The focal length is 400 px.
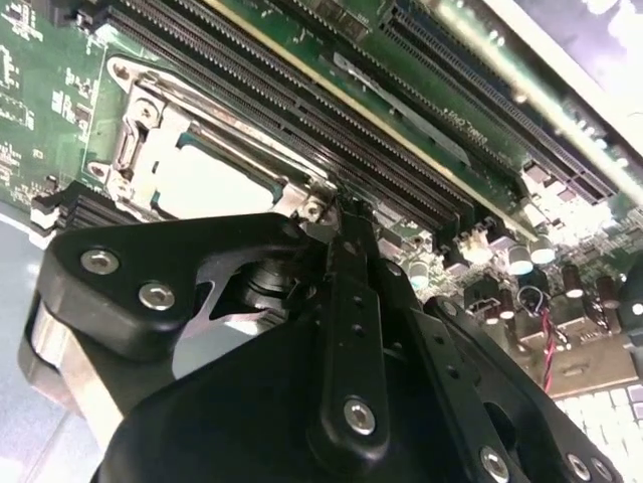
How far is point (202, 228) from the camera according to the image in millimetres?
94

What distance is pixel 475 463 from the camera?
2.41 inches

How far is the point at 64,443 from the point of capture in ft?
0.562

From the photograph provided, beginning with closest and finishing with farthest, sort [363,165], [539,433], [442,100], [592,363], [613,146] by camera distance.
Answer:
[613,146] < [539,433] < [442,100] < [363,165] < [592,363]

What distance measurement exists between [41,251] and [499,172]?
0.217m

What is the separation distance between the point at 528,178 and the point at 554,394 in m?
0.099

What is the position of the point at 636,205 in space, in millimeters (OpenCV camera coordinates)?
(108, -12, 134)

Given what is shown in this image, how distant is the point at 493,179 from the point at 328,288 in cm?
6.3

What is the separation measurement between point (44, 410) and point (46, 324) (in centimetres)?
13.8

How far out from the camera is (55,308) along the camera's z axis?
0.068 m

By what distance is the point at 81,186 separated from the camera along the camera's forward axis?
0.591ft

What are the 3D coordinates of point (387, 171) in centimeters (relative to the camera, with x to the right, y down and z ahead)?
(2.4, -2.4, 14.0)

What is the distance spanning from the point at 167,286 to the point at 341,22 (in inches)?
3.30

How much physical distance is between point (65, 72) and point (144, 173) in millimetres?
42

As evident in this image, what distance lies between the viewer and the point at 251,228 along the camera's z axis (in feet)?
0.340

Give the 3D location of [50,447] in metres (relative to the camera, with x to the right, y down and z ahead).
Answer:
(-0.115, 0.089, 0.168)

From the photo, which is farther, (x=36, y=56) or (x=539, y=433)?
(x=36, y=56)

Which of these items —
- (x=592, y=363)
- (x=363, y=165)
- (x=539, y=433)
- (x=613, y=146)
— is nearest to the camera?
(x=613, y=146)

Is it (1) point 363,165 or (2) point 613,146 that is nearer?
(2) point 613,146

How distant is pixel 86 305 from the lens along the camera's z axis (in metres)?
0.065

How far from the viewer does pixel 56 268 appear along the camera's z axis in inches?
2.59

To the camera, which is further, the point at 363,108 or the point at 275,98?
the point at 275,98

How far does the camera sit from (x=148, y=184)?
16.1 centimetres
